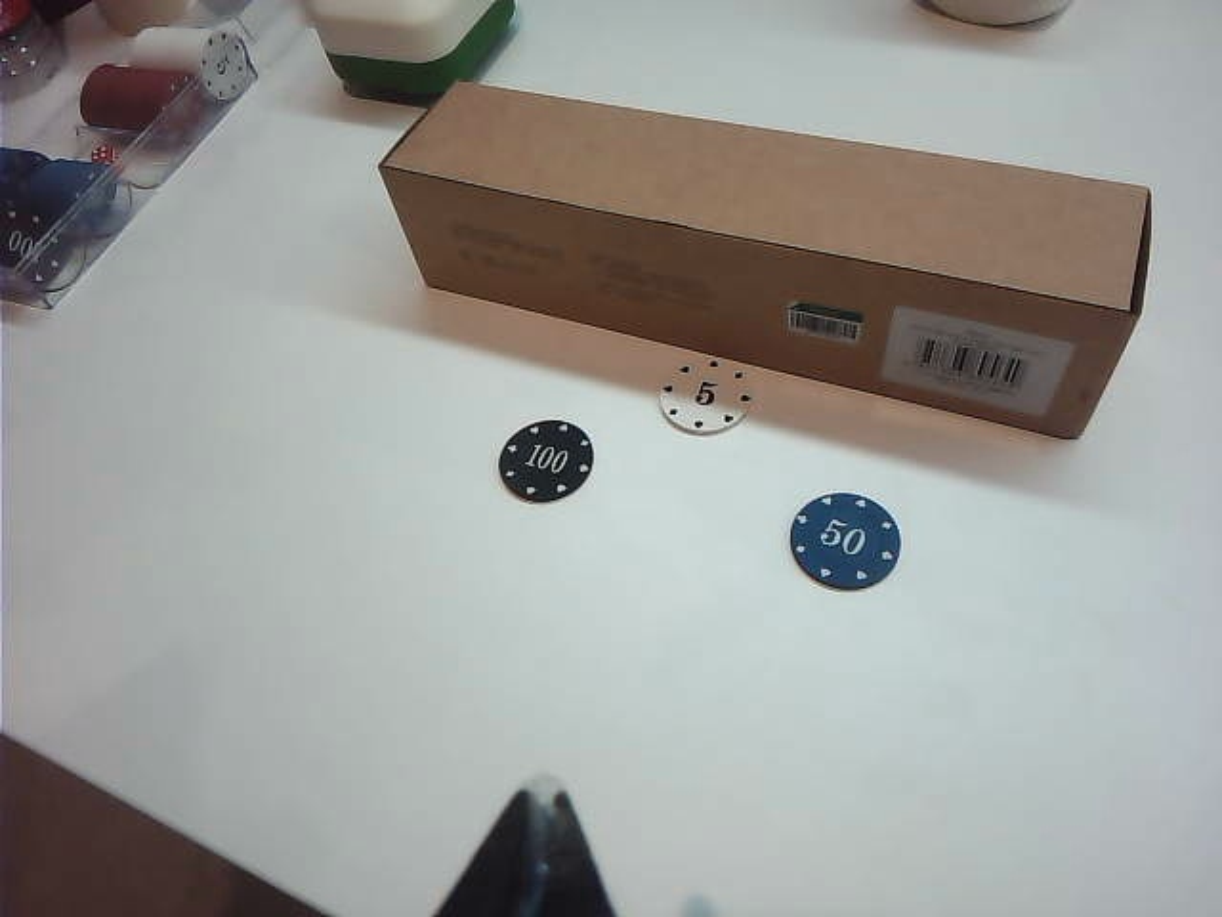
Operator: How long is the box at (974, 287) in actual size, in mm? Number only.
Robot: 288
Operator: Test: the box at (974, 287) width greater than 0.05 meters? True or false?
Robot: true
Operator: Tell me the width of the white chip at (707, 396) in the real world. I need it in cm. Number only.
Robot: 3.6
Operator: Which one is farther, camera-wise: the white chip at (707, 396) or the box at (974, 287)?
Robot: white chip
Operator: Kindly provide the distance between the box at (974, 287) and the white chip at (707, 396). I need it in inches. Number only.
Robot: 4.3
